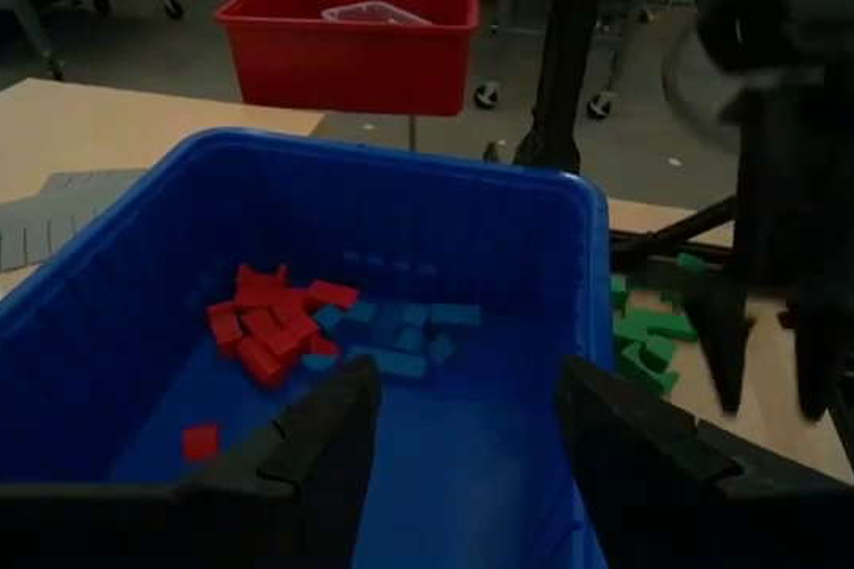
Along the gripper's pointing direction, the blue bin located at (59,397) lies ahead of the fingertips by 25.9 centimetres.
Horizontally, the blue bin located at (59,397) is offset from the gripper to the left.
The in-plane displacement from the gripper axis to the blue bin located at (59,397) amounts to 30.6 centimetres to the left and 16.9 centimetres down.
